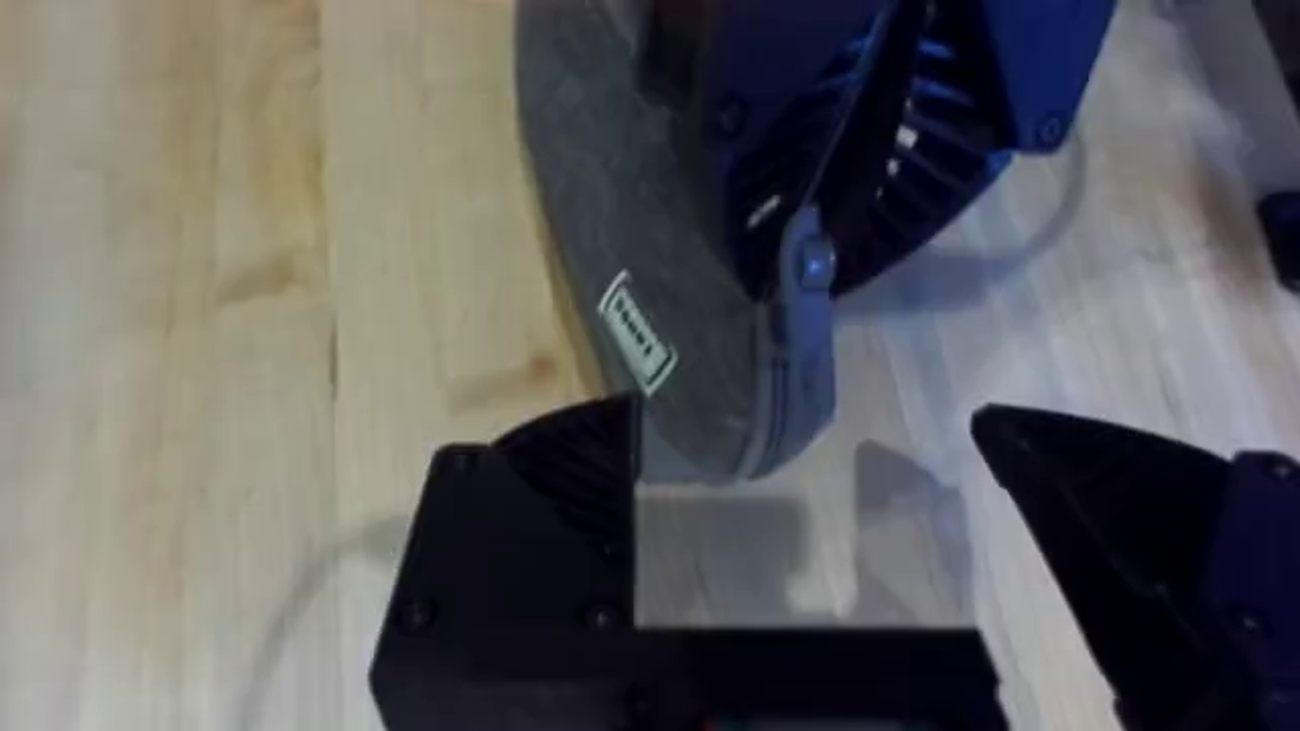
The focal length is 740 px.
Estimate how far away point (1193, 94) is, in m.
0.353
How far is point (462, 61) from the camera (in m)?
0.346
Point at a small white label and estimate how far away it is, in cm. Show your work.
Pixel: (646, 354)
Edge pixels: (608, 287), (665, 381)
Span in the image = √((665 − 608)² + (381 − 287)²) = 110 px
Real span ≈ 3.9 cm
Depth = focal length × real span / span in the image = 740 × 3.9 / 110 = 26.2 cm
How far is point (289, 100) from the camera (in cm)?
33.8
